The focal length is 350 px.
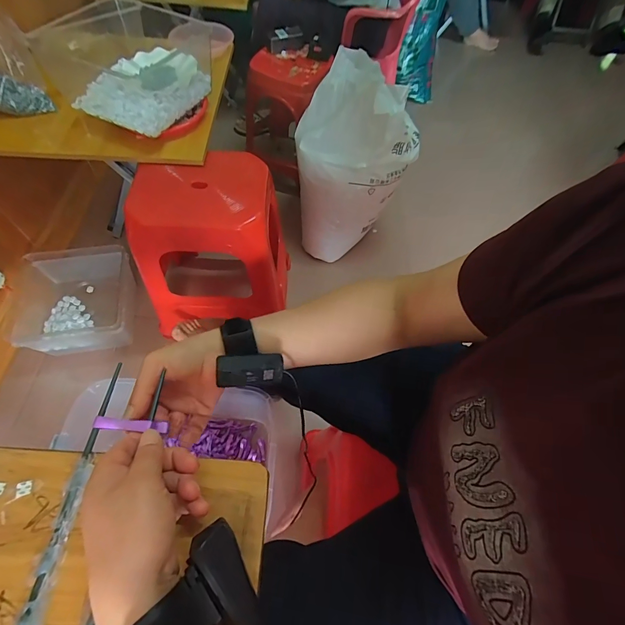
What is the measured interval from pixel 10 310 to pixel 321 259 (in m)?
0.995

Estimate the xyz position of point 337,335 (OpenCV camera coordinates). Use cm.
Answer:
(2.8, 2.6, 39.6)

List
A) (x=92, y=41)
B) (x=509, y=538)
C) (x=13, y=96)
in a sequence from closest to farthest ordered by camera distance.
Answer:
1. (x=509, y=538)
2. (x=13, y=96)
3. (x=92, y=41)

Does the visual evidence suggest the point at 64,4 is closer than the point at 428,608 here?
No

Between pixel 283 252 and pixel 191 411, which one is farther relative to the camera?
pixel 283 252

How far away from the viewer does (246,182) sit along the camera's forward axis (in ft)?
2.880

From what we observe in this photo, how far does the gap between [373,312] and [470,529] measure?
0.709ft

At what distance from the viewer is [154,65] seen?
91.1 cm

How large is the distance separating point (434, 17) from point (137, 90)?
157.6 centimetres

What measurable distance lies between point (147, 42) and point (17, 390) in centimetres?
112.3

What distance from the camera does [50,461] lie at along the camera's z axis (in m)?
0.309

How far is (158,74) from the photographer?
88.9cm

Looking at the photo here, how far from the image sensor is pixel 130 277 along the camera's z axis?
1192mm

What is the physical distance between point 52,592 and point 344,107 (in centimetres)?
102.2

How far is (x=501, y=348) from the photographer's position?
253 mm

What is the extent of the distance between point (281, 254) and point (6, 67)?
0.820 meters

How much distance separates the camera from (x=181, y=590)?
22.8cm

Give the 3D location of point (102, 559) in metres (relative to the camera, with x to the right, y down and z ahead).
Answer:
(-0.128, 0.150, 0.212)

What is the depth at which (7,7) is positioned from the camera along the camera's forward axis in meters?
1.066

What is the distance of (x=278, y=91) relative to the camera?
121.8 centimetres

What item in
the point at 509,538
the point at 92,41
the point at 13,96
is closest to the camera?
the point at 509,538

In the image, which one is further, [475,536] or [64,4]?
[64,4]

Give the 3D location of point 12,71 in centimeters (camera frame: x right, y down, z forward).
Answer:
(-74.4, -59.8, 86.2)
